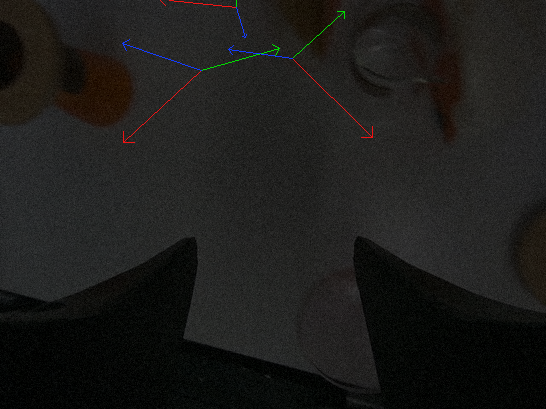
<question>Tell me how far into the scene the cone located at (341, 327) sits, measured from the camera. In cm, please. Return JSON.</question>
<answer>{"result_cm": 39.7}</answer>
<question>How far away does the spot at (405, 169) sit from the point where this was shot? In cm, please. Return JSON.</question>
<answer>{"result_cm": 37.3}</answer>
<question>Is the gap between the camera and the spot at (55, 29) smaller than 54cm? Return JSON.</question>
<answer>{"result": true}</answer>
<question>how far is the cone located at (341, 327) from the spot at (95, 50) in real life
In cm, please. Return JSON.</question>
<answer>{"result_cm": 47.2}</answer>
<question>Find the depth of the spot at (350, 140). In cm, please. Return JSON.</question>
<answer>{"result_cm": 38.3}</answer>
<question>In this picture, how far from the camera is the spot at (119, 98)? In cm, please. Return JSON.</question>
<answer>{"result_cm": 41.3}</answer>
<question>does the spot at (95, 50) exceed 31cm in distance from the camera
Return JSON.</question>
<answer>{"result": true}</answer>
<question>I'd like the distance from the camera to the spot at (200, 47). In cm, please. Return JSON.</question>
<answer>{"result_cm": 41.0}</answer>
